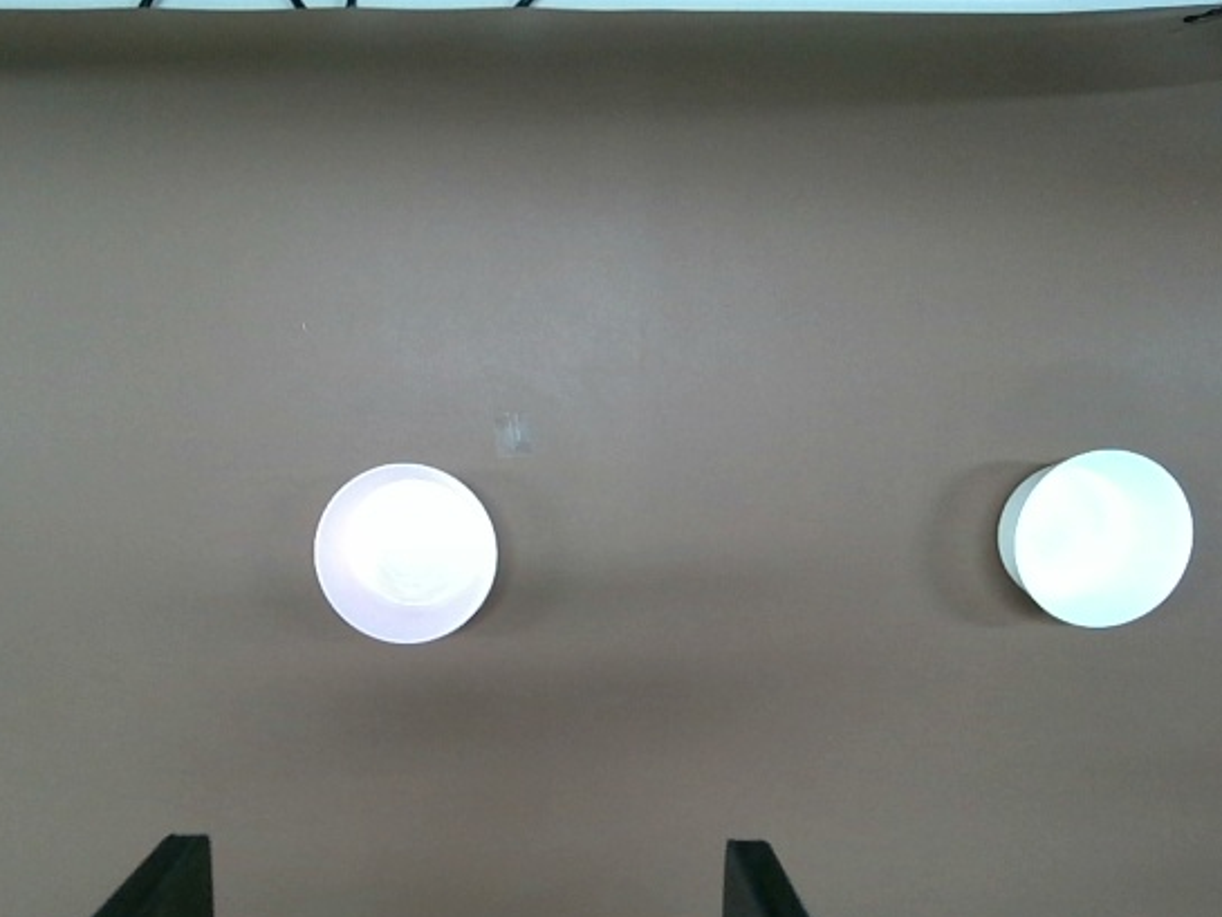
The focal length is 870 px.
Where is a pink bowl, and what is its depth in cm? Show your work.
Pixel: (402, 554)
Opposite edges: (340, 488), (470, 618)
Size in pixels = √((470 - 340)² + (618 - 488)²) = 184 px
Real size ≈ 12.4 cm
Depth = focal length · real size / size in pixels = 870 · 12.4 / 184 = 58.6 cm
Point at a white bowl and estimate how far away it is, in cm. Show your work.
Pixel: (1099, 541)
Opposite edges: (1013, 582), (1184, 496)
Size in pixels = √((1184 - 1013)² + (582 - 496)²) = 191 px
Real size ≈ 12.1 cm
Depth = focal length · real size / size in pixels = 870 · 12.1 / 191 = 55.1 cm
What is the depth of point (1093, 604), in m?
0.59
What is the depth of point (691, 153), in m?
0.58
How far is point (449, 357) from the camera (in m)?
0.60
